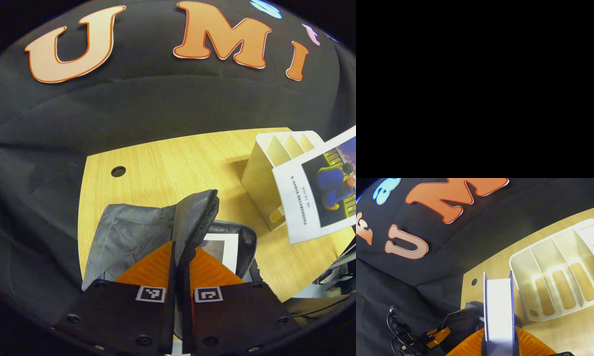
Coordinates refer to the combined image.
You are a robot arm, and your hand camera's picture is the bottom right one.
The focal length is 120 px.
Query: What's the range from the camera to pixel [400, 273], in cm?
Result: about 88.2 cm
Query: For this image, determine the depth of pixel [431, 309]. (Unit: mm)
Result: about 1071 mm
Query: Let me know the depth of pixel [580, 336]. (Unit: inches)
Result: about 7.6 in
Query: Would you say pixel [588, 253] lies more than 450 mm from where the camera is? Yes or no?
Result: no
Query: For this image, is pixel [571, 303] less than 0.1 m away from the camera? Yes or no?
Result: no
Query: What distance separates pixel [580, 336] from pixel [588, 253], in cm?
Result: about 31.0 cm
